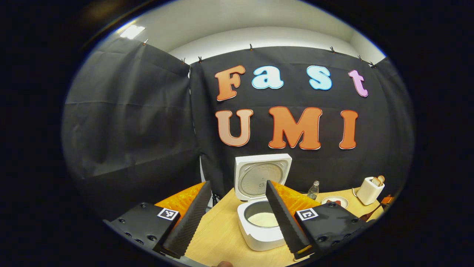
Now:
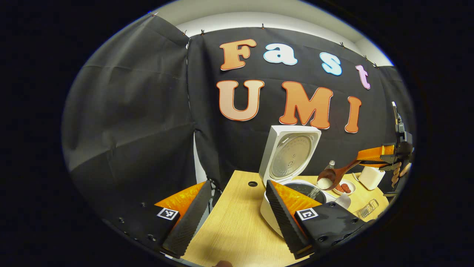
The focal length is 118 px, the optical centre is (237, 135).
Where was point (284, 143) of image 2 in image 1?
[245, 171]
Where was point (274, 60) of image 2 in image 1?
[261, 86]
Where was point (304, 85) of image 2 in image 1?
[290, 108]
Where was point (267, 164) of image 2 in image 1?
[235, 186]
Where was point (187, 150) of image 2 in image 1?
[194, 170]
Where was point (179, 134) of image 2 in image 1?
[186, 157]
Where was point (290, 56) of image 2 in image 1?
[277, 79]
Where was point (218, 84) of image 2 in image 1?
[216, 114]
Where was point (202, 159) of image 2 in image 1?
[207, 177]
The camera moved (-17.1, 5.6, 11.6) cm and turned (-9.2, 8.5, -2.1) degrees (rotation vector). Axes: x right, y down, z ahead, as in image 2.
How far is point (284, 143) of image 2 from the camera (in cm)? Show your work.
In image 1: (245, 171)
Lens distortion: too large to triangulate
Depth ≈ 32.5 cm
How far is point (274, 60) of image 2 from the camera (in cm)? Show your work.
In image 1: (261, 86)
Lens distortion: too large to triangulate
Depth ≈ 63.6 cm
